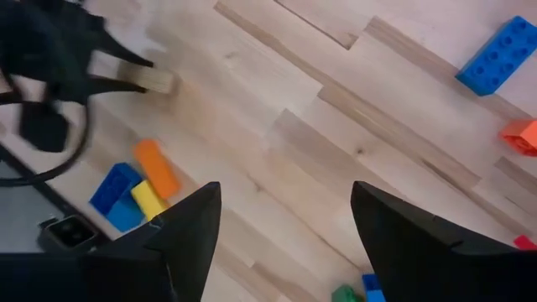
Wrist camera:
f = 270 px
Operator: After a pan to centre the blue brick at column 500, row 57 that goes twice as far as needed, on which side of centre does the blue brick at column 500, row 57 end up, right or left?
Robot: left
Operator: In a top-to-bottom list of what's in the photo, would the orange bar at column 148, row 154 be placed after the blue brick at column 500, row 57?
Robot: yes
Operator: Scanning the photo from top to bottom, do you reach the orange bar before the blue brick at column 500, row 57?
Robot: no
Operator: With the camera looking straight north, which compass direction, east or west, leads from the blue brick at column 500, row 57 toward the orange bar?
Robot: west
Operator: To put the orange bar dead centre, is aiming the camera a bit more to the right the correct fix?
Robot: no
